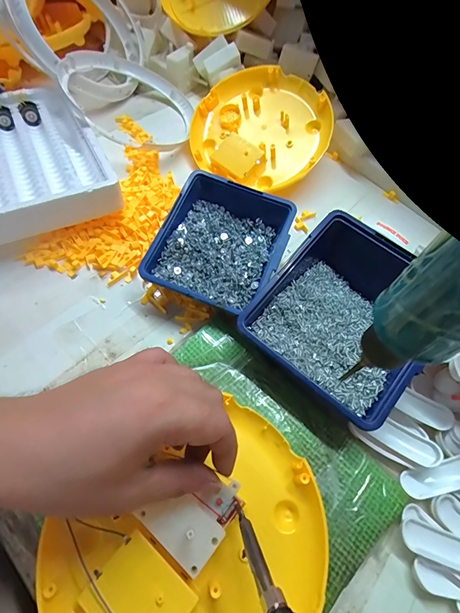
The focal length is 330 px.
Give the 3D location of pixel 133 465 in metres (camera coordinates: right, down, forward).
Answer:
(-0.051, 0.084, 0.174)

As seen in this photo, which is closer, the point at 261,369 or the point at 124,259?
the point at 261,369

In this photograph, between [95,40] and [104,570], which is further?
[95,40]

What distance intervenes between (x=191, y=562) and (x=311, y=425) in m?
0.139

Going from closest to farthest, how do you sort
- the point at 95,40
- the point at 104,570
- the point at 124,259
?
the point at 104,570 < the point at 124,259 < the point at 95,40

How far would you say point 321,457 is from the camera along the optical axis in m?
0.280

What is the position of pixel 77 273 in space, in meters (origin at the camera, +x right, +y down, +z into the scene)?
(-0.165, -0.036, 0.357)

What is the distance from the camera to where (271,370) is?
12.13 inches

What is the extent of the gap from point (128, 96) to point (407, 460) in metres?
0.611

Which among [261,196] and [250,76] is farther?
[250,76]

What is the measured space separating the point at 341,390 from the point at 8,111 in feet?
1.779

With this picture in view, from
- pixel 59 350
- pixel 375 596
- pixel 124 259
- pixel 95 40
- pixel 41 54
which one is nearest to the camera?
pixel 375 596

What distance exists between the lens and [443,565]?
25.2 cm

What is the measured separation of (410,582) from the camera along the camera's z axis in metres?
0.256

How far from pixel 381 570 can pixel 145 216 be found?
0.400 m

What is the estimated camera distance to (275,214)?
1.207ft

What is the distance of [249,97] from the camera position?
46.0cm

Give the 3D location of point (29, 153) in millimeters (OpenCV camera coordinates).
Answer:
(-246, -188, 406)

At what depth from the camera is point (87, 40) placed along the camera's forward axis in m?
0.550

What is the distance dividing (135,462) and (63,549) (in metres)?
0.112

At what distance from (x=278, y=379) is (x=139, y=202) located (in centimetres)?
26.0

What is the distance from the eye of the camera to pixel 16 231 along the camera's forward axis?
332mm

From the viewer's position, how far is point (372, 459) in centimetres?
28.4
